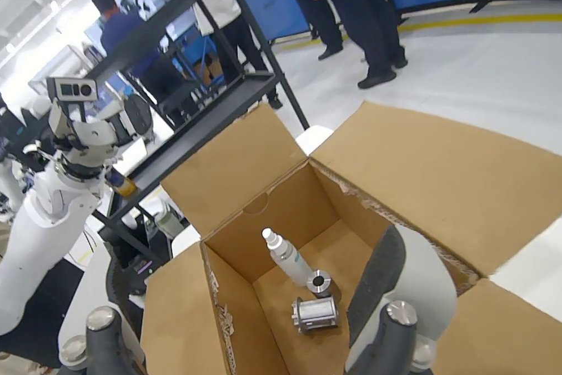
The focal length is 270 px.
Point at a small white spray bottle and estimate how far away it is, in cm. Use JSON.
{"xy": [282, 251], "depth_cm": 41.4}
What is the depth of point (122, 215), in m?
0.878
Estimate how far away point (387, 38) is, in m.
1.670
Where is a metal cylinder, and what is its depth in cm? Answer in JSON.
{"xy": [320, 284], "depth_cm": 40.4}
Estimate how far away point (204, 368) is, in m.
0.283
